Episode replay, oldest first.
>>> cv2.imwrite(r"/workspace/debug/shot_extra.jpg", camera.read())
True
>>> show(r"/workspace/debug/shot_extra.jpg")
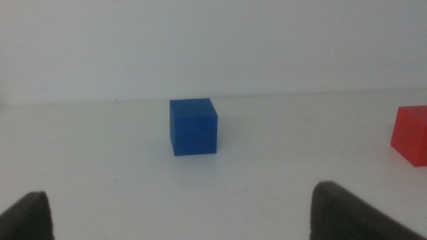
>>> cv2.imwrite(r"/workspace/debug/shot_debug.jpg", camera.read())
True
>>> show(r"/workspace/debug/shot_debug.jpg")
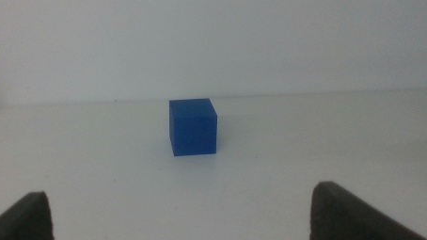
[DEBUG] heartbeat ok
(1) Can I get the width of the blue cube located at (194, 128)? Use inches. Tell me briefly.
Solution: 2.1 inches wide.
